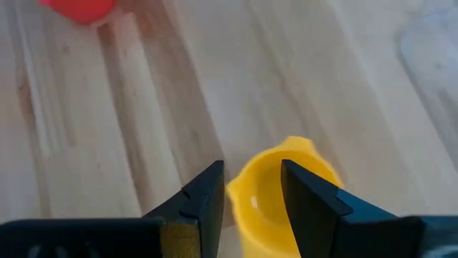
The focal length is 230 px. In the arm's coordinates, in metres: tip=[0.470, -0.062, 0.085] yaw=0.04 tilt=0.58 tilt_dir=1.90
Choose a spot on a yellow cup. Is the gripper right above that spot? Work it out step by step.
Yellow cup: at (255, 192)
Going straight down, the gripper lands at: (265, 171)
Gap right in the image ≈ -0.009 m
Gap up in the image ≈ -0.017 m
Image right, in the arm's axes = (cos(yaw), sin(yaw)) = (cos(0.04), sin(0.04)) = (0.999, 0.040)
Image up, in the arm's axes = (-sin(yaw), cos(yaw)) = (-0.040, 0.999)
Move = gap right × image right + gap up × image up = -0.009 × (0.999, 0.040) + (-0.017) × (-0.040, 0.999) = (-0.008, -0.017) m
Target = tip + move = (0.470, -0.062) + (-0.008, -0.017) = (0.462, -0.079) m
Length of the move = √((-0.008)² + (-0.017)²) = 0.019 m
Lined up (within 0.02 m)? 0.019 < 0.02, so yes
